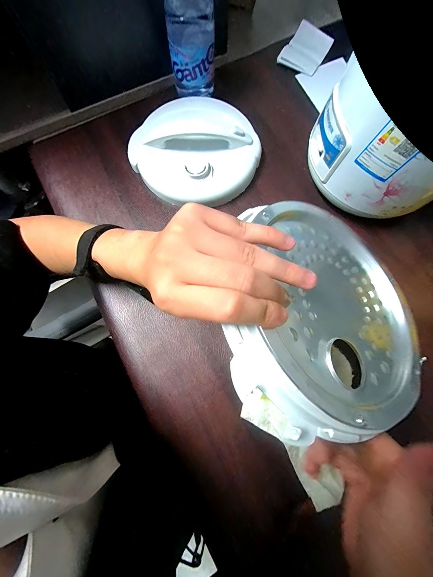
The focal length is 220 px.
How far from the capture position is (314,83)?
432 millimetres

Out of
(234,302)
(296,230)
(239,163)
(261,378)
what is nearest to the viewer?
(234,302)

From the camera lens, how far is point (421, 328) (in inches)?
13.78

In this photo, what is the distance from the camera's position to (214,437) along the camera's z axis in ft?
0.939

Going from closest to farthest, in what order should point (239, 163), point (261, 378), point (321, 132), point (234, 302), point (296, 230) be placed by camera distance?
point (234, 302) < point (261, 378) < point (296, 230) < point (321, 132) < point (239, 163)

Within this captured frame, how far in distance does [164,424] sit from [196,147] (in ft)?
1.371

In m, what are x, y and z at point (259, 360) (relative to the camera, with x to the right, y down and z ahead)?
(0.026, 0.045, 0.136)

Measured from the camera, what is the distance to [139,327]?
1.038ft

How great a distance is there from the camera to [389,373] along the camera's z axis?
17.2 centimetres

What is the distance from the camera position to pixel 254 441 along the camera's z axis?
28.7 centimetres

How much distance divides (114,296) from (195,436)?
22.4cm

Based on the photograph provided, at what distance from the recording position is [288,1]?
1.956ft

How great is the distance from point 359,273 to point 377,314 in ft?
0.134

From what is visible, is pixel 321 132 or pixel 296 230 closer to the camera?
pixel 296 230

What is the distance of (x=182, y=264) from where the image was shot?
0.395 ft

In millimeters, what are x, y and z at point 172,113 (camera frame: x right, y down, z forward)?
(-73, -287, 359)

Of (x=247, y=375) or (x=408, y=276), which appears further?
(x=408, y=276)

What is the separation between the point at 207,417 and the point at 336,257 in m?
0.252

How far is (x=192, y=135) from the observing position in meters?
0.340

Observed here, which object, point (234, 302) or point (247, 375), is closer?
point (234, 302)

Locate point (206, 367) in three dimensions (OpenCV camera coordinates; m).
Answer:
(-0.014, 0.111, 0.305)

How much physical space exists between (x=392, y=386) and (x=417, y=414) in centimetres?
30.4

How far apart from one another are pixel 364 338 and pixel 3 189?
27.04 inches
